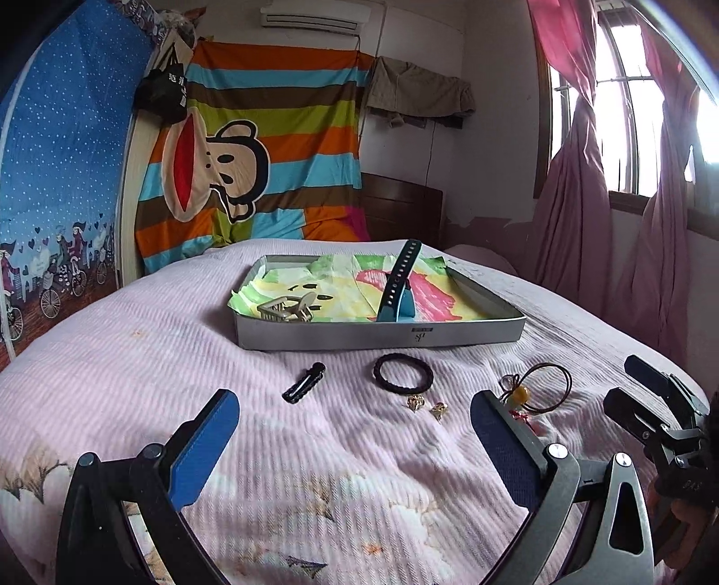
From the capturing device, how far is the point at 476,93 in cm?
139.4

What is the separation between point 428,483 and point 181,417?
15.9 cm

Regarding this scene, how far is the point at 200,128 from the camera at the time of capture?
3.663 feet

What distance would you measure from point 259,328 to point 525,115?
5.527ft

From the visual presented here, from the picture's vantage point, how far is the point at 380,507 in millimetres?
118

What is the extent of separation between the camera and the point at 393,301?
270 mm

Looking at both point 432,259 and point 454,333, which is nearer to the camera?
point 454,333

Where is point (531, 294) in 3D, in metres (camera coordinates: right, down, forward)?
(0.347, -0.038, 0.465)

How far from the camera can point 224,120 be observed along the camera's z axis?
1.231 meters

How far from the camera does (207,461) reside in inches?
2.91

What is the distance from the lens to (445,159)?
176.9cm

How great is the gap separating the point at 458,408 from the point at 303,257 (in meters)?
0.352

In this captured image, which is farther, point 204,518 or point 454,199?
point 454,199

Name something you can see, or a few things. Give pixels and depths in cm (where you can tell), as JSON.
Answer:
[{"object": "yellow bead", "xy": [520, 395], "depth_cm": 22.4}, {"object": "black hair clip", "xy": [304, 383], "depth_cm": 22.9}, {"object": "black hair tie", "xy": [403, 371]}, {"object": "striped monkey cloth", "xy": [252, 167], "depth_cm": 137.7}, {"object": "dark watch strap", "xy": [398, 281], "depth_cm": 27.0}, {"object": "pink ribbed blanket", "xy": [135, 360], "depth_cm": 15.3}]

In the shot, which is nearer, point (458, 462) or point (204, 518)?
point (204, 518)

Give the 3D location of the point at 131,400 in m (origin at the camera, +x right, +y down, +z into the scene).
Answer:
(-0.136, 0.053, 0.122)

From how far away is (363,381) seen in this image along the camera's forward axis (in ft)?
0.811

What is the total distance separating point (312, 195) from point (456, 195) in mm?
1027
